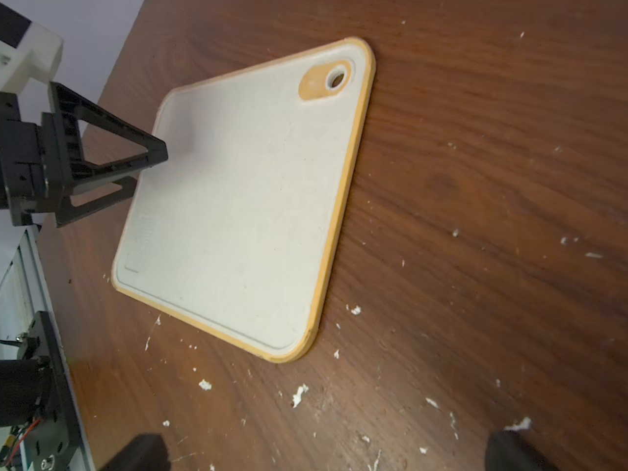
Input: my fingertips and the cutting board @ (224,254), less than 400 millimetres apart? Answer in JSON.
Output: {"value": true}
